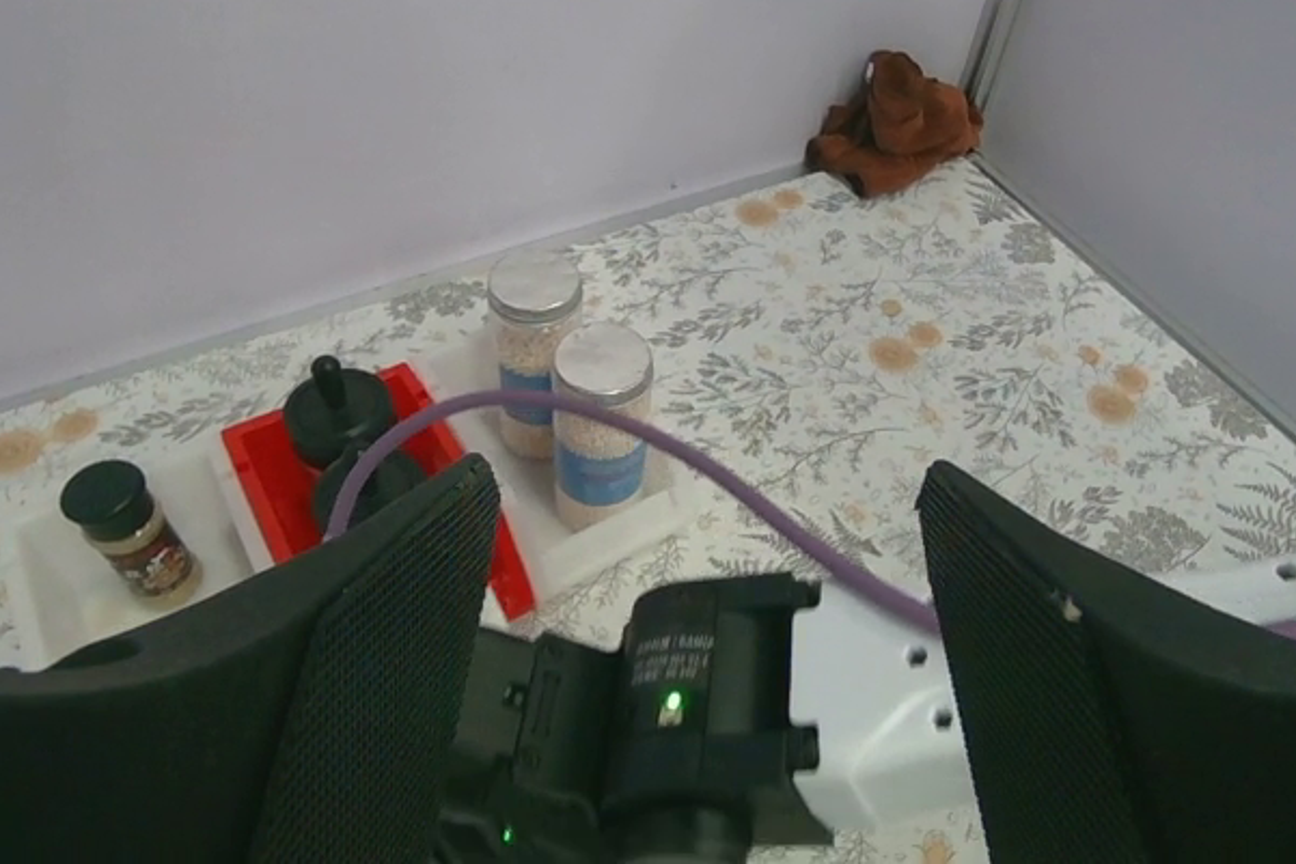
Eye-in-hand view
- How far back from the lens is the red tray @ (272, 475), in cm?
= 55.2
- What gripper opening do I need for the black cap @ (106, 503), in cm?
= 4.5
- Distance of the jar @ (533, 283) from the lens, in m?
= 0.570
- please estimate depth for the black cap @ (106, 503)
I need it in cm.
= 49.5
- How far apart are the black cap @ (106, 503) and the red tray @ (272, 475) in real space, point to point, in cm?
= 8.5
